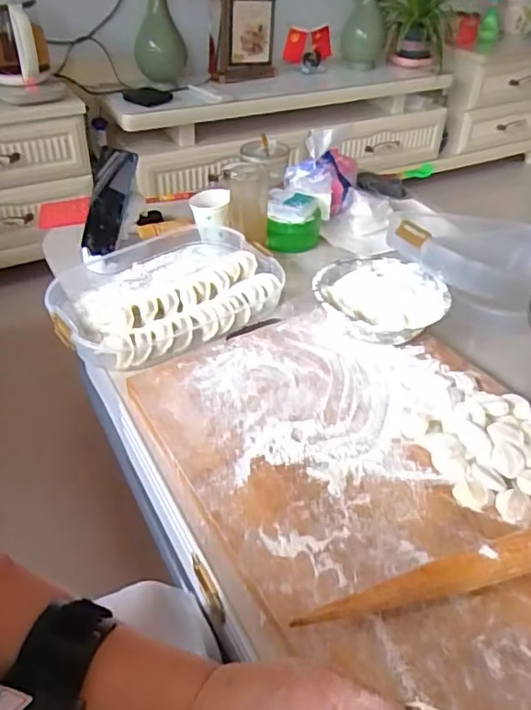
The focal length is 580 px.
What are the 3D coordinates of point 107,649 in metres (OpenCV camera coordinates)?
(-0.080, 0.148, 0.300)

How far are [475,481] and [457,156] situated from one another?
2.041 meters

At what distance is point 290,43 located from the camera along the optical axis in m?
1.882

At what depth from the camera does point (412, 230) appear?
760 mm

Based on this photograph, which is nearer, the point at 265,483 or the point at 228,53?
the point at 265,483

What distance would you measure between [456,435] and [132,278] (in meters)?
0.506

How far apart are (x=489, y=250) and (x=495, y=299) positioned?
0.229m

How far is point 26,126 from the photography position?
1.458m

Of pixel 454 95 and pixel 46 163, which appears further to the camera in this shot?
pixel 454 95

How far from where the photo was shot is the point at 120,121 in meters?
1.593

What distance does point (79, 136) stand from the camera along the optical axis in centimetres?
155.5

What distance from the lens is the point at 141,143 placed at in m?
1.653

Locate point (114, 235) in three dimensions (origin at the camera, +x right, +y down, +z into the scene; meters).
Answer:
(-0.231, -0.182, 0.864)

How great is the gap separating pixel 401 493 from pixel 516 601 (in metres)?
0.121

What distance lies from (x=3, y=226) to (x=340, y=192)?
1000 millimetres

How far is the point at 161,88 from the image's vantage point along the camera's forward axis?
1.704 meters

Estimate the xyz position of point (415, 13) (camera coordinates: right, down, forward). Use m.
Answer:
(0.508, -1.153, 1.880)

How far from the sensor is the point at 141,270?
0.856 meters

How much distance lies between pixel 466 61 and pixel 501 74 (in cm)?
19.9

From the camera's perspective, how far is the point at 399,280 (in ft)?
2.490

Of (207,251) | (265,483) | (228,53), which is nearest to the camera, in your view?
(265,483)

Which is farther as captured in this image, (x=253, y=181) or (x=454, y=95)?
(x=454, y=95)

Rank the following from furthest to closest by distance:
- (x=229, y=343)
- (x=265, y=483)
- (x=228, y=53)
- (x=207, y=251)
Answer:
(x=228, y=53) > (x=207, y=251) > (x=229, y=343) > (x=265, y=483)
